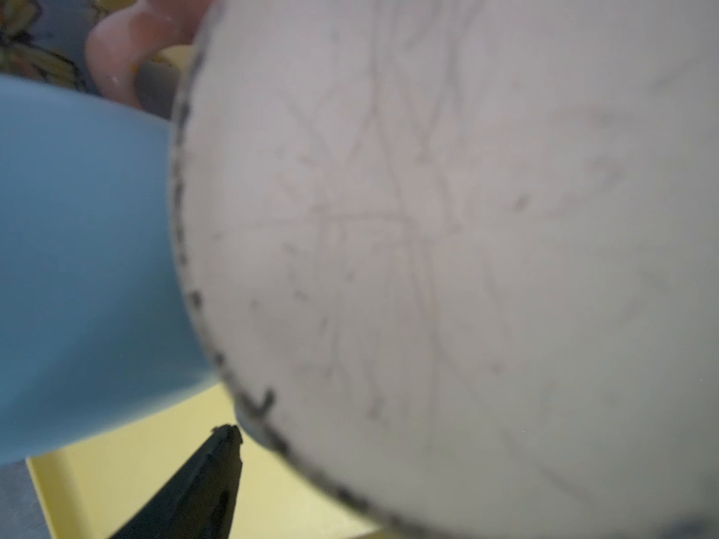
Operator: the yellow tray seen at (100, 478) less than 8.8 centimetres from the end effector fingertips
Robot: no
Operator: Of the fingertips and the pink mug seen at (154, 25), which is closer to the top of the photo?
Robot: the pink mug seen at (154, 25)
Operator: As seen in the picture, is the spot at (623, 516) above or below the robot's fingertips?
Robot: below
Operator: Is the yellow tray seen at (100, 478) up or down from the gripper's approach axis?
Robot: down
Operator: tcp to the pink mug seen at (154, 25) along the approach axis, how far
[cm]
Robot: ~4.6 centimetres
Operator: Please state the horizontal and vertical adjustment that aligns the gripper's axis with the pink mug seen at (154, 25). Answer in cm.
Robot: left 5.3 centimetres; up 10.7 centimetres
